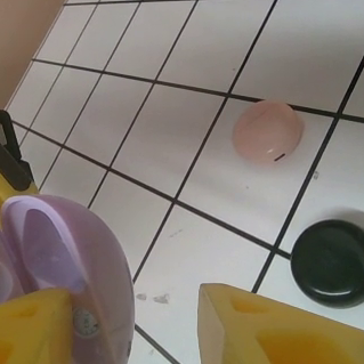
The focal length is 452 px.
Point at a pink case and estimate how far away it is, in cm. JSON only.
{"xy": [268, 133], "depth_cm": 31.3}
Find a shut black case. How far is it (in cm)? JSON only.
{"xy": [333, 261], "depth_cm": 24.7}
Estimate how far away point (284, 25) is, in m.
0.372
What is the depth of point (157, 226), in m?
0.374
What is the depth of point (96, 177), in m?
0.460
